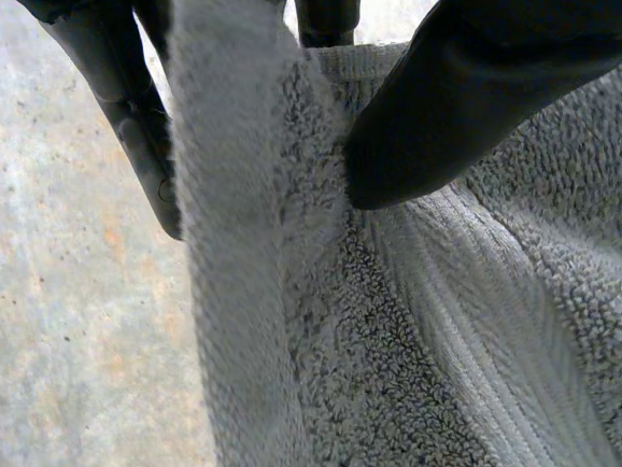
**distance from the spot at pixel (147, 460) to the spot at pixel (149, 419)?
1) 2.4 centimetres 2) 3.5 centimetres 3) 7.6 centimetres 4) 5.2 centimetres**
4)

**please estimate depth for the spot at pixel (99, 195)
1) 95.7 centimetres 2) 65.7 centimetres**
2)

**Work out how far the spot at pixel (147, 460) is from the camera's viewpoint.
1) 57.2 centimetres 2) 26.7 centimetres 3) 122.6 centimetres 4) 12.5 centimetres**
1)

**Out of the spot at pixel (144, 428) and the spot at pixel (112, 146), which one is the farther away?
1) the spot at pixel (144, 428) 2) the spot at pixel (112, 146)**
2)

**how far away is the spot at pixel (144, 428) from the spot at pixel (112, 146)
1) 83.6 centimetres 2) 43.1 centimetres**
2)

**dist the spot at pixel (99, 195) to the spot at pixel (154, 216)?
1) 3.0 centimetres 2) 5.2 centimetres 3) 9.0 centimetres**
3)

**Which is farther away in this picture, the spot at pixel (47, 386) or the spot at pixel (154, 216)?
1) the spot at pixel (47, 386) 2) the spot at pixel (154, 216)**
2)

